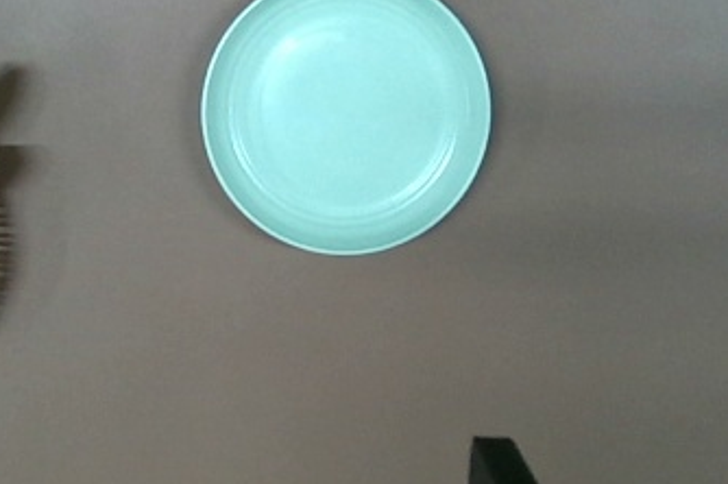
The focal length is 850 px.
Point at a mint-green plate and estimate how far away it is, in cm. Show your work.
Location: (347, 97)
Endpoints: (201, 111), (489, 111)
Size in the image = 489 - 201 = 288 px
Physical size ≈ 19.8 cm
Distance = focal length * physical size / size in the image = 850 * 19.8 / 288 = 58.4 cm
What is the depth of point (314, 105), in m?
0.603
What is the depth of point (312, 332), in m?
0.638
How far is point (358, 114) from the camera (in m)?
0.602
